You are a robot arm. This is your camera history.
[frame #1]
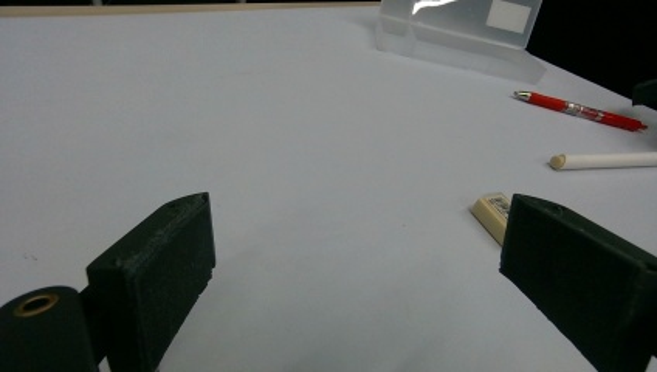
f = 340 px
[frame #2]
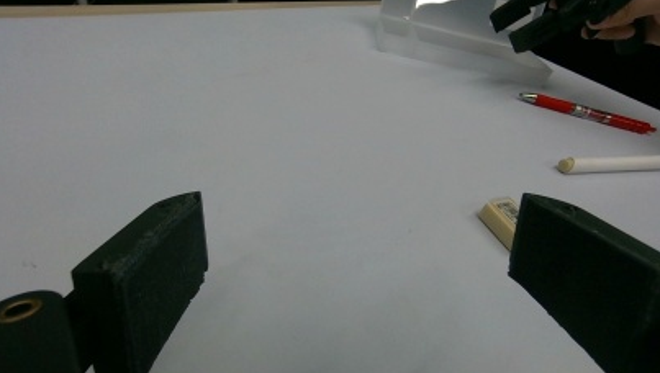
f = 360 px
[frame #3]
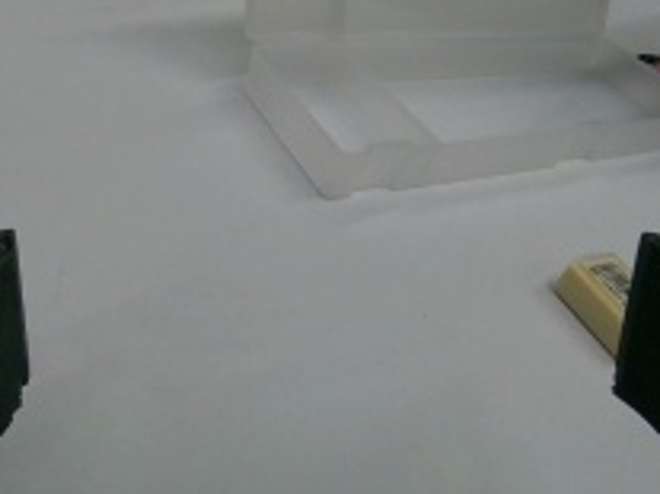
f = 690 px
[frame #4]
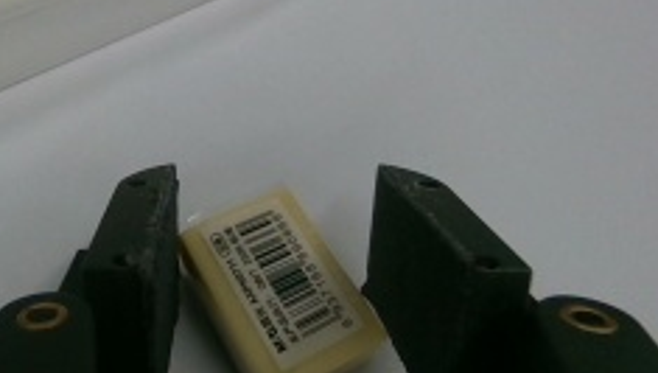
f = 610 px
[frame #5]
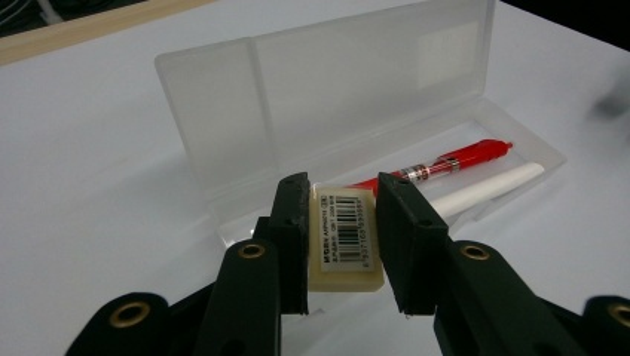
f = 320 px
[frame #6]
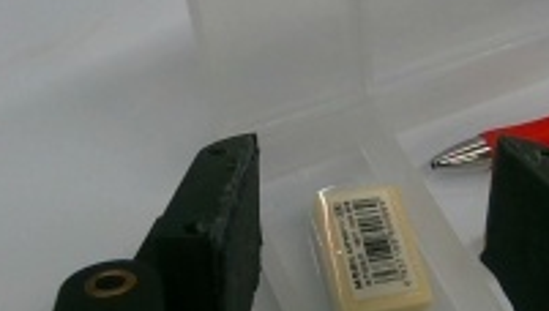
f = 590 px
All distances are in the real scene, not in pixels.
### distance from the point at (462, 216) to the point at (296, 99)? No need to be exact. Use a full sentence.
From the point at (462, 216) to the point at (296, 99) it is 2in.

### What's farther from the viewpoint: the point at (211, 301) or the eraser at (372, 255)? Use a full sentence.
Seen from the camera, of the point at (211, 301) and the eraser at (372, 255) the further one is the eraser at (372, 255).

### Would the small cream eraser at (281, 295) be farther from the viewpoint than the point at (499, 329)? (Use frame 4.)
Yes

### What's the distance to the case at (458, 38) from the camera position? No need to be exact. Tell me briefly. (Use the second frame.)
Measured from the camera, the case at (458, 38) is 19in away.

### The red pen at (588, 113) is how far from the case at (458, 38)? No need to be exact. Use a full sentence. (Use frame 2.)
The straight-line distance between the case at (458, 38) and the red pen at (588, 113) is 7in.

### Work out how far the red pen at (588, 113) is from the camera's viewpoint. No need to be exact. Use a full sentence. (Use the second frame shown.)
The distance from the camera to the red pen at (588, 113) is 15in.

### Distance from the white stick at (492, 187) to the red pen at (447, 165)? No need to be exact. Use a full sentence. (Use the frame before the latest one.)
The segment joining the red pen at (447, 165) and the white stick at (492, 187) has a length of 1in.

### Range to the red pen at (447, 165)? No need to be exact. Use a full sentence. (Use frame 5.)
In camera coordinates, the red pen at (447, 165) has a depth of 8in.

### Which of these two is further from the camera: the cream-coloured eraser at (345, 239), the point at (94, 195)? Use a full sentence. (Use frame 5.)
Given the cream-coloured eraser at (345, 239) and the point at (94, 195), the farther one from the lens is the point at (94, 195).

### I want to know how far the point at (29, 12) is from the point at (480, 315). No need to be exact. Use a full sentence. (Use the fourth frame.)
Between the point at (29, 12) and the point at (480, 315), the distance is 4in.

